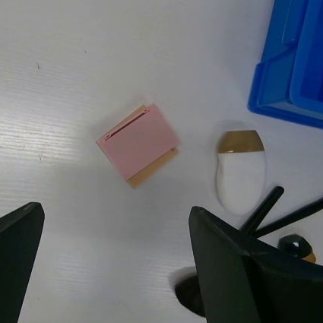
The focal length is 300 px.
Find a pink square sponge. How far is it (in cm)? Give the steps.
Pixel: (138, 140)
Opposite edges: (109, 160), (166, 121)
Apparent size = sqrt((166 - 109)^2 + (160 - 121)^2) = 69 px
Real size ≈ 7.3 cm
Distance = focal length * real size / apparent size = 300 * 7.3 / 69 = 31.7 cm
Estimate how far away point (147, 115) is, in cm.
31.4
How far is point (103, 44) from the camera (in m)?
0.32
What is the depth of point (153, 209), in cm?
34.7
